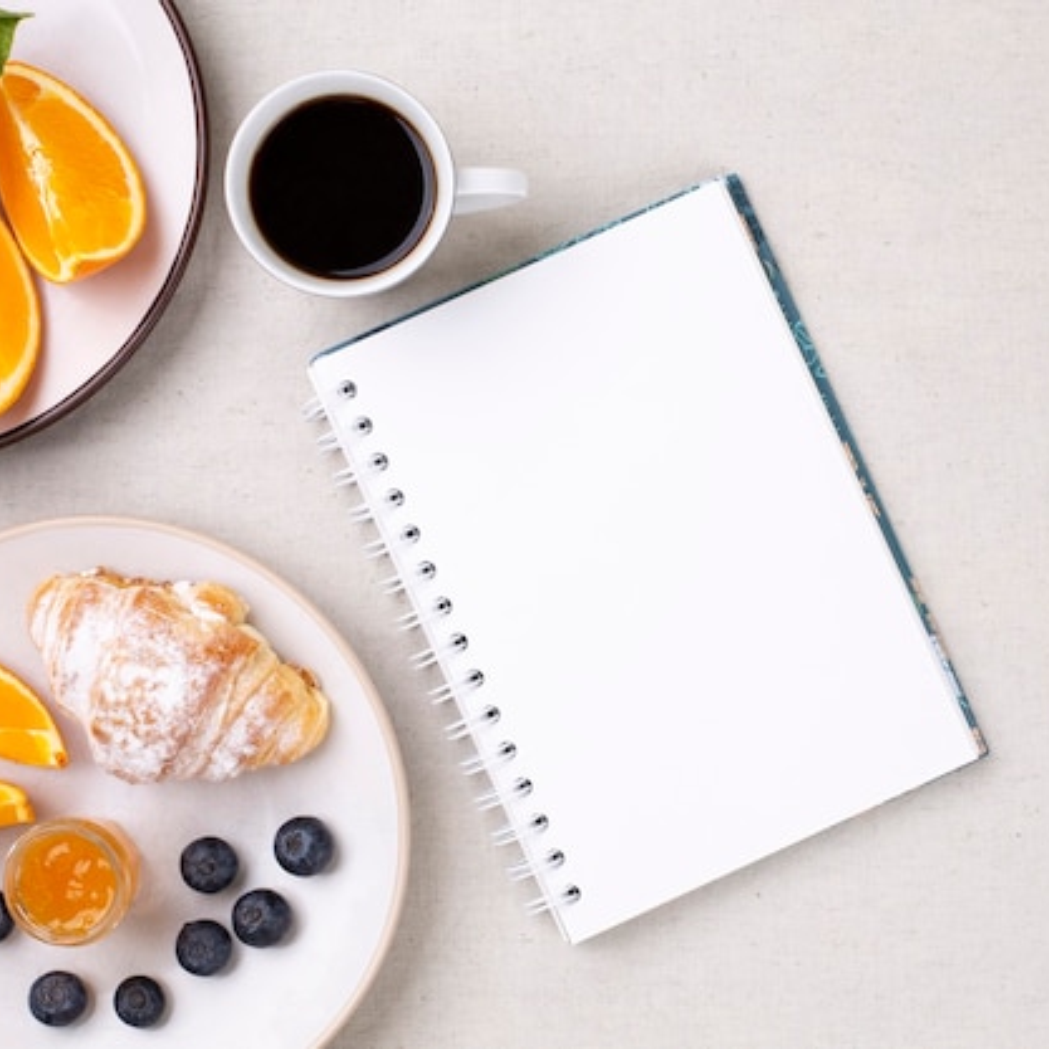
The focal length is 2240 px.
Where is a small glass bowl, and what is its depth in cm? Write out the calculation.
Position in the image: (71, 879)
Endpoints: (8, 904), (137, 854)
Size in the image = sqrt((137 - 8)^2 + (904 - 854)^2) = 138 px
Actual size ≈ 4.5 cm
Depth = focal length * actual size / size in the image = 2240 * 4.5 / 138 = 73.0 cm
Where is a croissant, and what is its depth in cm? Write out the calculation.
Position in the image: (172, 677)
Endpoints: (28, 612), (318, 743)
Size in the image = sqrt((318 - 28)^2 + (743 - 612)^2) = 318 px
Actual size ≈ 10.1 cm
Depth = focal length * actual size / size in the image = 2240 * 10.1 / 318 = 71.1 cm
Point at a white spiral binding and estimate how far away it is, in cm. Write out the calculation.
Position in the image: (438, 640)
Endpoints: (328, 393), (554, 906)
Size in the image = sqrt((554 - 328)^2 + (906 - 393)^2) = 561 px
Actual size ≈ 18.9 cm
Depth = focal length * actual size / size in the image = 2240 * 18.9 / 561 = 75.5 cm
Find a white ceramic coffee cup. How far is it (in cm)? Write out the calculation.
Position in the image: (438, 184)
Endpoints: (227, 164), (524, 194)
Size in the image = sqrt((524 - 227)^2 + (194 - 164)^2) = 299 px
Actual size ≈ 9.3 cm
Depth = focal length * actual size / size in the image = 2240 * 9.3 / 299 = 69.7 cm
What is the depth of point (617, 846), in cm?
75.9
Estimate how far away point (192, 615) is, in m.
0.719
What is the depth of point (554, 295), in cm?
75.5
